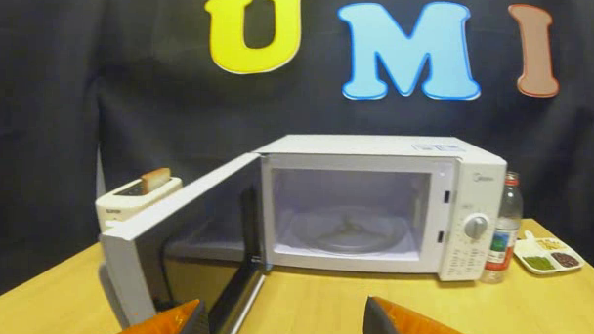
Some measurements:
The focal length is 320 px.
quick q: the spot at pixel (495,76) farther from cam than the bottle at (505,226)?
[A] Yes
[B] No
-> A
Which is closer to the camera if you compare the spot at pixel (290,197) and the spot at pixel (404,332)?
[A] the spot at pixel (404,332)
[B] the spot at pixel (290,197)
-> A
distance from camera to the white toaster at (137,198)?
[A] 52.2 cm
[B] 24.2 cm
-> A
